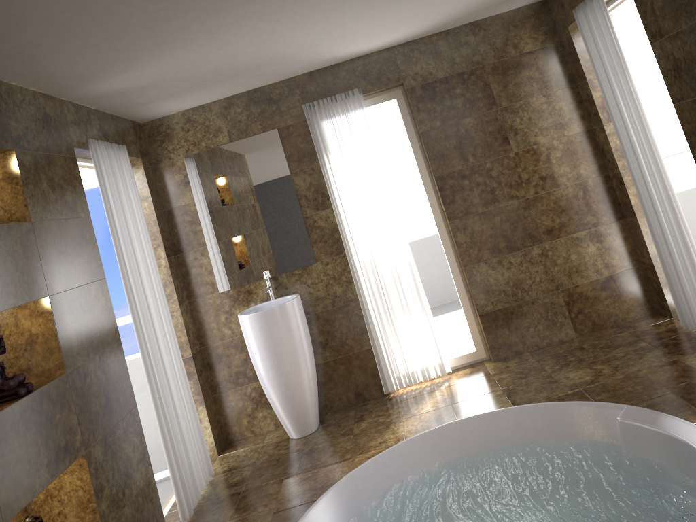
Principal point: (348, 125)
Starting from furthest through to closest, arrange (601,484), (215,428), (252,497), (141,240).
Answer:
(215,428)
(141,240)
(252,497)
(601,484)

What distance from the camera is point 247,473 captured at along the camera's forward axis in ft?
12.1

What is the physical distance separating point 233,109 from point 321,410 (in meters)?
2.36

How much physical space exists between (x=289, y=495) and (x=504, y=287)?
2143mm

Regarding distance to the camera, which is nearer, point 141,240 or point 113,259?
point 141,240

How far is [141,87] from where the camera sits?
369cm

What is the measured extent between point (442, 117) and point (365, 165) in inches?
27.8

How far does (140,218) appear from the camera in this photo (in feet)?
12.9

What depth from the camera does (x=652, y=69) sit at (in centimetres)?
415

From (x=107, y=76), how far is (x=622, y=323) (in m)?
3.92

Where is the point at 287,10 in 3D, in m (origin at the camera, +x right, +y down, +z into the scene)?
(-0.32, -0.61, 3.13)

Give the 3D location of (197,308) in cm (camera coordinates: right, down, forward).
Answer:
(-114, 138, 445)

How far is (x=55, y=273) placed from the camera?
2.84m

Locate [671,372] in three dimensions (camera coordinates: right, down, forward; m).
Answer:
(1.82, 1.39, 3.31)

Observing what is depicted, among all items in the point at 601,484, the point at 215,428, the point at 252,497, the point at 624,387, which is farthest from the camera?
the point at 215,428

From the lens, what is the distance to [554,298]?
4361 mm

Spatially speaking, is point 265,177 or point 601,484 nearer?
point 601,484

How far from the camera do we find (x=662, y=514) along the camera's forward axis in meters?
2.07

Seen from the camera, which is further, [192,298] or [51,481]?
[192,298]

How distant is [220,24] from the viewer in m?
3.03

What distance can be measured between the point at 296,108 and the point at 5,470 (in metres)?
2.95

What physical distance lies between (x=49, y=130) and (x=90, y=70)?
1.36ft

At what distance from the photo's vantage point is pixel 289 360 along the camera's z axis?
3.98 metres
